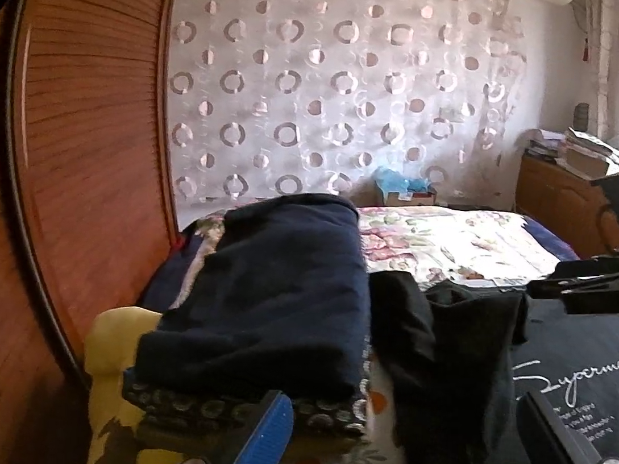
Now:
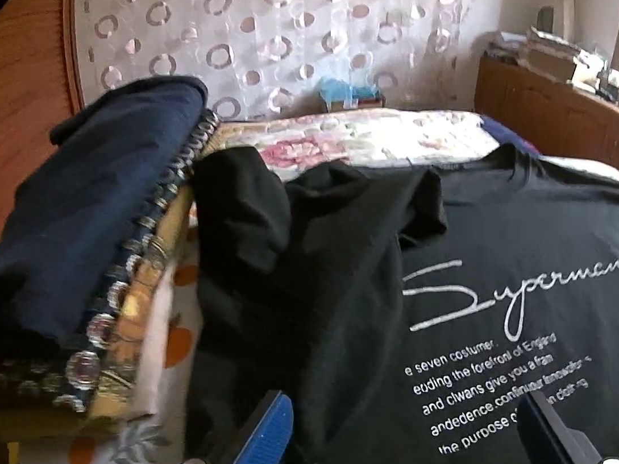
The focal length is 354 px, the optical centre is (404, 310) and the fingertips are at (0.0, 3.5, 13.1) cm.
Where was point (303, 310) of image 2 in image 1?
[469, 388]
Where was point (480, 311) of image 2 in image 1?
[552, 391]
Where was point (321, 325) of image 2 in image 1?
[480, 400]
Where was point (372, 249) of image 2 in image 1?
[501, 355]
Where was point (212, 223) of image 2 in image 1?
[393, 326]
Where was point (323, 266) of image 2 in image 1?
[475, 365]
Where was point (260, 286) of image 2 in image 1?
[433, 371]
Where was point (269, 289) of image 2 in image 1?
[436, 373]
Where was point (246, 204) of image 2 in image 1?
[415, 317]
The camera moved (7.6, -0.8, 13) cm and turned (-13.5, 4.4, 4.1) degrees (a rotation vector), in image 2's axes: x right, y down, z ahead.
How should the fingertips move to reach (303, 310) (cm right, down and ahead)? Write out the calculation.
Same point in image 1: (469, 388)
Lens distortion: small
Corrected for the turn = (469, 388) rotated by (13.5, -4.4, -4.1) degrees = (442, 299)
Parallax in x = 442 − 303 = 139 px
Pixels from centre = 442 − 404 = 38 px
Depth = (focal length × move right − pixels from centre × move ahead) ÷ parallax = (354 × 7.6 − 38 × 13) ÷ 139 = (2690.4 − 494) ÷ 139 = 2196.4 ÷ 139 = 15.8 cm
Right of the camera = (x − centre x) × depth ÷ focal length = (303 − 404) × 15.8 ÷ 354 = -4.5 cm
Down from the camera = (y − centre y) × depth ÷ focal length = (310 − 310) × 15.8 ÷ 354 = 0.0 cm
Offset = (right, down, depth) − fingertips = (-4.5, 0.0, 15.8) − (0.0, 3.5, 13.1) = (-4.5, -3.5, 2.7) cm
If I closed now, would that point be between the fingertips? no
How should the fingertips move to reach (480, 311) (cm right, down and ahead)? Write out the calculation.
Same point in image 1: (552, 391)
Lens distortion: too large to triangulate
Depth ≈ 19.1 cm
Right of the camera = (x − centre x) × depth ÷ focal length = (480 − 404) × 19.1 ÷ 354 = 4.1 cm
Down from the camera = (y − centre y) × depth ÷ focal length = (311 − 310) × 19.1 ÷ 354 = 0.1 cm
Offset = (right, down, depth) − fingertips = (4.1, 0.1, 19.1) − (0.0, 3.5, 13.1) = (4.1, -3.4, 6.0) cm
If I closed now, would that point be between the fingertips? no
